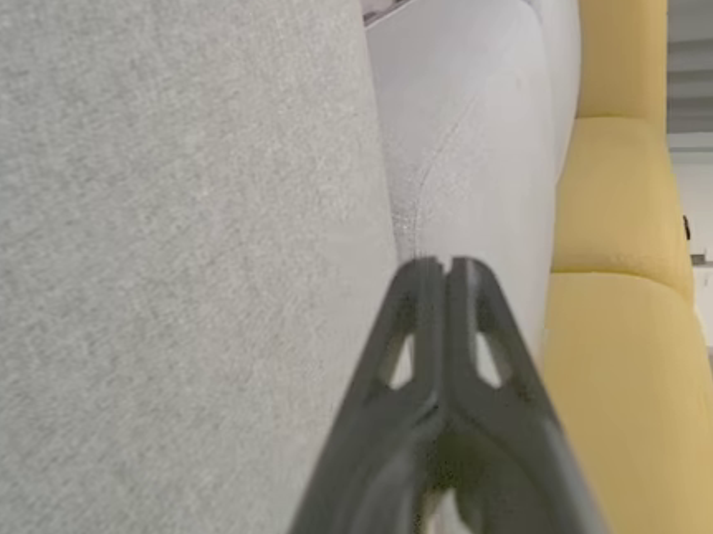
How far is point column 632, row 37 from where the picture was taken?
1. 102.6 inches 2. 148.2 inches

1

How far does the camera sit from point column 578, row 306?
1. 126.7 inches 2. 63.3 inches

2

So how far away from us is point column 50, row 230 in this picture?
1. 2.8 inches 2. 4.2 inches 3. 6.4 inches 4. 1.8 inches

3

